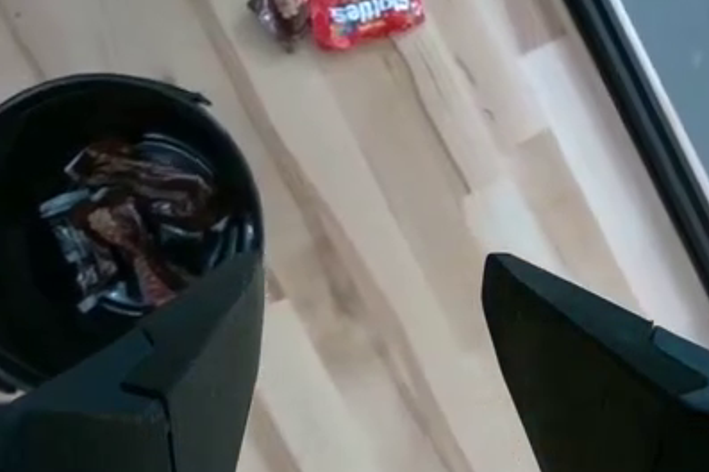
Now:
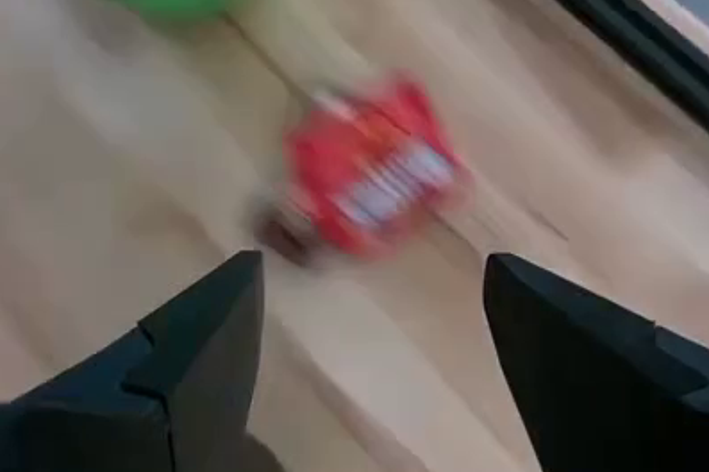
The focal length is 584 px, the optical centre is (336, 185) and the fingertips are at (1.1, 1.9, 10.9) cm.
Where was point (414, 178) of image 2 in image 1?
[385, 5]
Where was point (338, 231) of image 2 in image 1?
[320, 26]
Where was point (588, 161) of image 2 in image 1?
[504, 38]
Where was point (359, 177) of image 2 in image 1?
out of view
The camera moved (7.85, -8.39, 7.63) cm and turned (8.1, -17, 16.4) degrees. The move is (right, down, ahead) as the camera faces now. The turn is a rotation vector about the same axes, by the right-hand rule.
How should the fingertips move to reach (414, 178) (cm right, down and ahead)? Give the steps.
In image 1: (385, 5)
Lens distortion: small
Corrected for the turn = (385, 5) rotated by (-8.1, 17, -16.4) degrees = (518, 52)
Parallax in y = 52 - 178 = -126 px
Pixels from centre = 52 - 185 = -133 px
Depth = (focal length * move down - pixels from centre * move ahead) / parallax = (584 * (-8.39) - (-133) * 7.63) / (-126) = (-4899.76 - (-1014.79)) / (-126) = -3884.97 / (-126) = 30.8 cm
Right of the camera = (x - centre x) * depth / focal length = (414 - 336) * 30.8 / 584 = 4.1 cm
Down from the camera = (y - centre y) * depth / focal length = (178 - 185) * 30.8 / 584 = -0.4 cm
Offset = (right, down, depth) - fingertips = (4.1, -0.4, 30.8) - (1.1, 1.9, 10.9) = (3.0, -2.3, 19.9) cm
If I closed now, would that point be between the fingertips? no
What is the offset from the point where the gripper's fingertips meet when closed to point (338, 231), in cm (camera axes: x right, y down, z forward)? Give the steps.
In image 1: (320, 26)
Lens distortion: small
Corrected for the turn = (320, 26) rotated by (-8.1, 17, -16.4) degrees = (460, 95)
Parallax in y = 95 - 231 = -136 px
Pixels from centre = 95 - 185 = -90 px
Depth = (focal length * move down - pixels from centre * move ahead) / parallax = (584 * (-8.39) - (-90) * 7.63) / (-136) = (-4899.76 - (-686.7)) / (-136) = -4213.06 / (-136) = 31.0 cm
Right of the camera = (x - centre x) * depth / focal length = (338 - 336) * 31.0 / 584 = 0.1 cm
Down from the camera = (y - centre y) * depth / focal length = (231 - 185) * 31.0 / 584 = 2.4 cm
Offset = (right, down, depth) - fingertips = (0.1, 2.4, 31.0) - (1.1, 1.9, 10.9) = (-1.0, 0.5, 20.1) cm
If I closed now, would that point be between the fingertips? no
